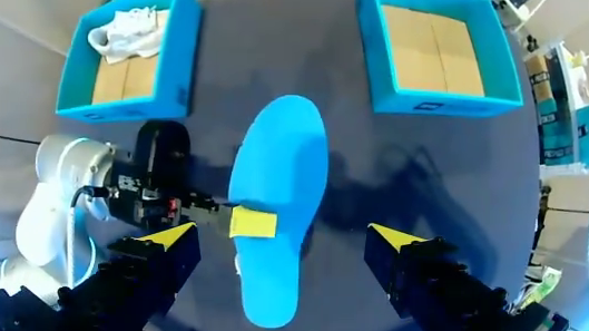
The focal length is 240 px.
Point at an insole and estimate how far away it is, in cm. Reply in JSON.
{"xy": [281, 166], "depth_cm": 21.0}
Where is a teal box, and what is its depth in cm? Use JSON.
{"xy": [184, 23], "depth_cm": 44.3}
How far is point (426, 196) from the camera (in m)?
0.449
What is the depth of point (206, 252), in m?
0.469
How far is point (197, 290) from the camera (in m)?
0.460
